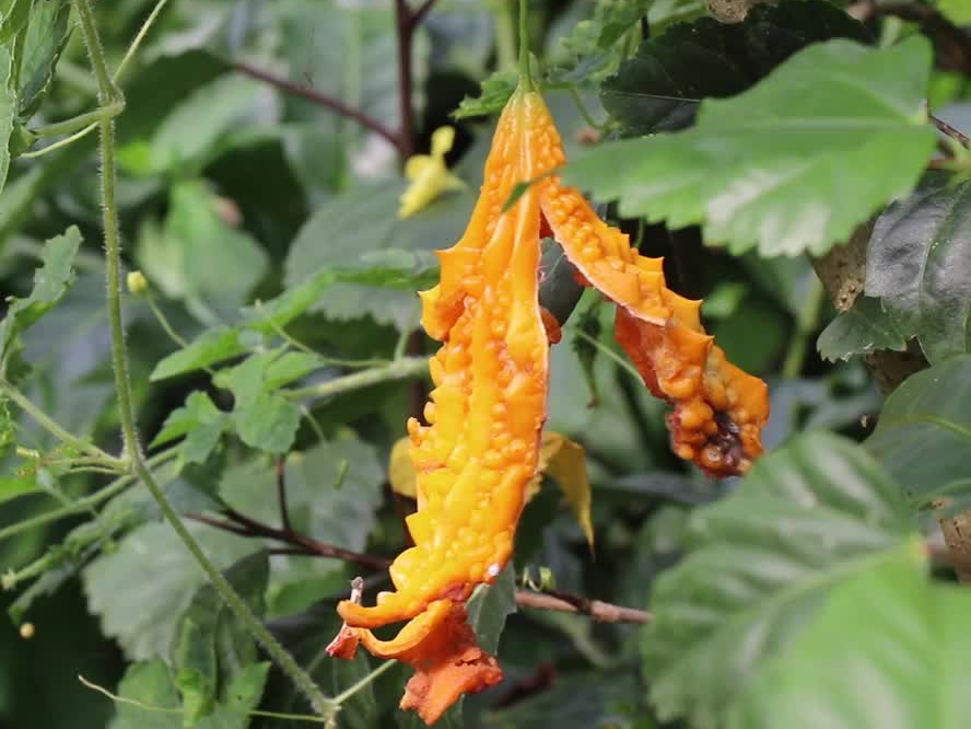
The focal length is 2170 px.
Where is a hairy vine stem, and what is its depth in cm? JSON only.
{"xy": [125, 363], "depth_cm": 44.9}
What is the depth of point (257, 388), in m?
0.484
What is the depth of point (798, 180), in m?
0.333
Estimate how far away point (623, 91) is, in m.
0.428
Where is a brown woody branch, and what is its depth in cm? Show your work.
Location: (377, 563)
Edge pixels: (189, 516), (646, 621)
Apparent span = √((646 - 189)² + (621 - 516)²) = 469 px
True span ≈ 10.0 cm
Depth = focal length × true span / apparent span = 2170 × 10.0 / 469 = 46.3 cm
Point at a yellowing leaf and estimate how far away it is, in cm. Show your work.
Location: (566, 475)
Edge pixels: (549, 430), (594, 544)
Apparent span = √((594 - 549)² + (544 - 430)²) = 123 px
True span ≈ 2.7 cm
Depth = focal length × true span / apparent span = 2170 × 2.7 / 123 = 47.6 cm
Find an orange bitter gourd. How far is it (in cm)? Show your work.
Location: (514, 398)
Edge pixels: (407, 707), (559, 135)
Apparent span = √((559 - 407)² + (707 - 135)²) = 592 px
True span ≈ 10.6 cm
Depth = focal length × true span / apparent span = 2170 × 10.6 / 592 = 38.9 cm
